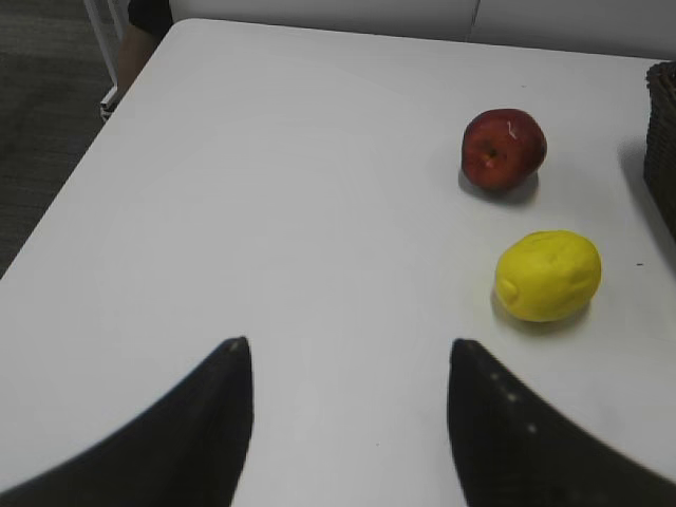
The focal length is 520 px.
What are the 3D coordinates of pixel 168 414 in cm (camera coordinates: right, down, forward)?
(-2.7, 2.9, 8.4)

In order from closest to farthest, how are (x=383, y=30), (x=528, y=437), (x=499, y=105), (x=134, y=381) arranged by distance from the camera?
1. (x=528, y=437)
2. (x=134, y=381)
3. (x=499, y=105)
4. (x=383, y=30)

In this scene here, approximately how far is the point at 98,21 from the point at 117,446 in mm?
1536

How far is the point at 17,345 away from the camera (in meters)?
0.362

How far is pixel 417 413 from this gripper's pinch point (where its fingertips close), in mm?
225

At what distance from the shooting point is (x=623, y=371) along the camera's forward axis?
343 mm

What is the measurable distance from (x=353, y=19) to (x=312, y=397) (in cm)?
45.9

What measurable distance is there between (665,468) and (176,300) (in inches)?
13.03

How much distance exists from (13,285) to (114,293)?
7.8 centimetres

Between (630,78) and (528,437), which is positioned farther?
(630,78)

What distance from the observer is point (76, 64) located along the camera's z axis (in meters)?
1.821

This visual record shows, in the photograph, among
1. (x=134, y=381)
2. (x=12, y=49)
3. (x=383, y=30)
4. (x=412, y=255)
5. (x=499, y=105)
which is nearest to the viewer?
(x=134, y=381)

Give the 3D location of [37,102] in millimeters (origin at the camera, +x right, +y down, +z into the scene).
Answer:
(-969, -430, 1691)

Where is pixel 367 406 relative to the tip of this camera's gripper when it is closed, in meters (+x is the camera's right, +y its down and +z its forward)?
(0.016, 0.072, 0.210)

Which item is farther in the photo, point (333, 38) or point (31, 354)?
point (333, 38)

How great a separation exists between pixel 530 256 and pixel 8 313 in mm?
368

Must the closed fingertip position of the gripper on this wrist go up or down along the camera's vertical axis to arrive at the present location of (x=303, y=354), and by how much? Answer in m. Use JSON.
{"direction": "down", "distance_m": 0.045}

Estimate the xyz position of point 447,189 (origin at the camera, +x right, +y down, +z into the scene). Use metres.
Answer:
(0.095, -0.040, 0.451)

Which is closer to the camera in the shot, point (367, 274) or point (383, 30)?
point (367, 274)

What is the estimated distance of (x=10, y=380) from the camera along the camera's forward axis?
34.7 centimetres

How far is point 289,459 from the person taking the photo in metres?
0.312

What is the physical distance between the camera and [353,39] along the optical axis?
1.976 ft

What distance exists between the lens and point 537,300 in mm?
335

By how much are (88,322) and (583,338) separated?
0.345m

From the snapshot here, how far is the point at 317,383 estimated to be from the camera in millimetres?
339

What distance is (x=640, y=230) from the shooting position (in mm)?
421

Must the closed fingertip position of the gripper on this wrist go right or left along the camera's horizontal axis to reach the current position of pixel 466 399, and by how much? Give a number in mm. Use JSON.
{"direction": "right", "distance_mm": 23}
